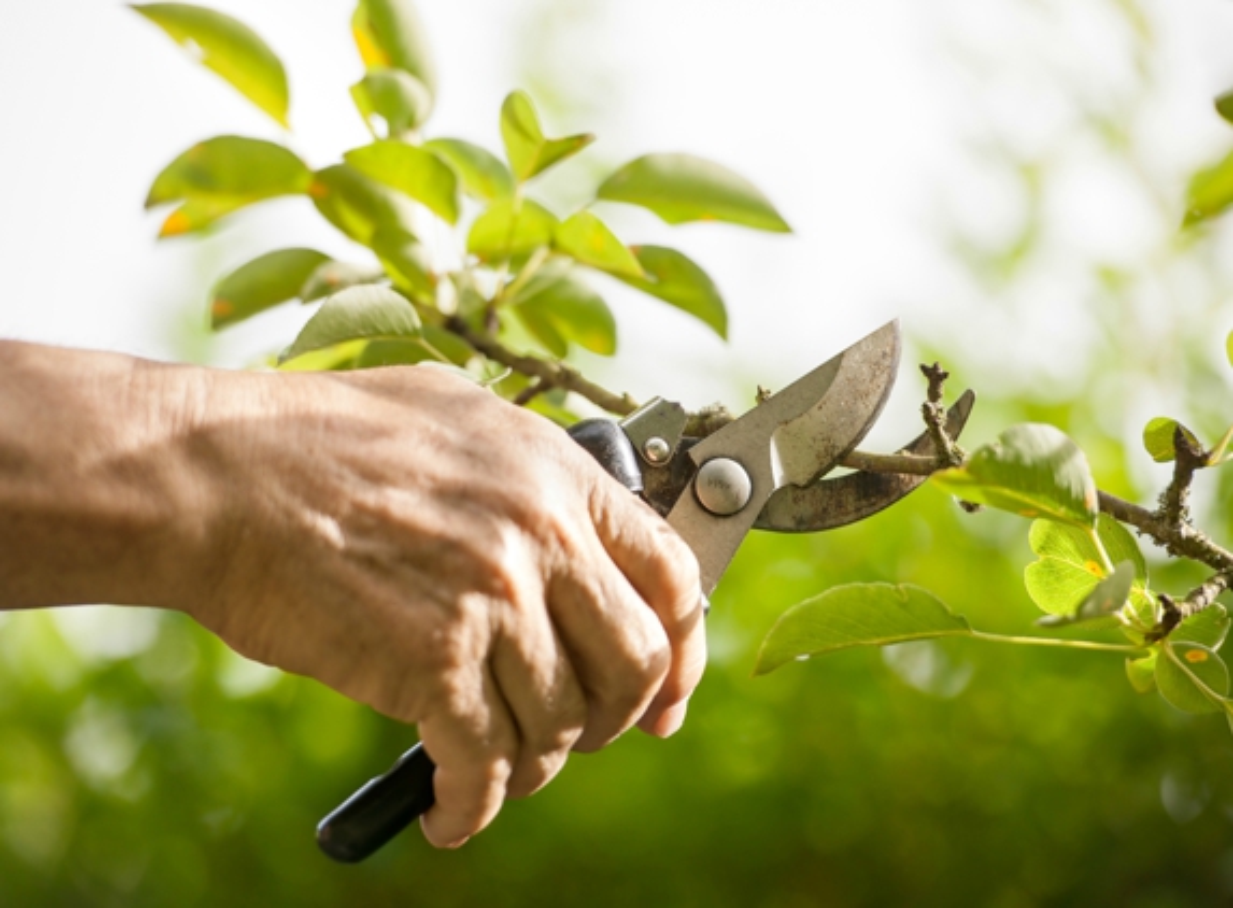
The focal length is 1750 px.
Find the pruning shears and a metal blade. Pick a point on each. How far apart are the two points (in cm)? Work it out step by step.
Pruning shears: at (704, 508), depth: about 48.3 cm
Metal blade: at (788, 442), depth: about 48.0 cm
Offset across the image: about 2.9 cm
Depth offset = 48.3 - 48.0 = 0.3 cm
Total distance = sqrt(offset across the image^2 + depth offset^2) = sqrt(2.9^2 + 0.3^2) = 2.9 cm
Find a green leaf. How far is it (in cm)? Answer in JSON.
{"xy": [857, 622], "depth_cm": 43.2}
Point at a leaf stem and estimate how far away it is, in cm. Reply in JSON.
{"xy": [1059, 642], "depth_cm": 43.9}
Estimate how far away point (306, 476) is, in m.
0.41
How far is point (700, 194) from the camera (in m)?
0.55
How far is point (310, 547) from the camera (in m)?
0.41
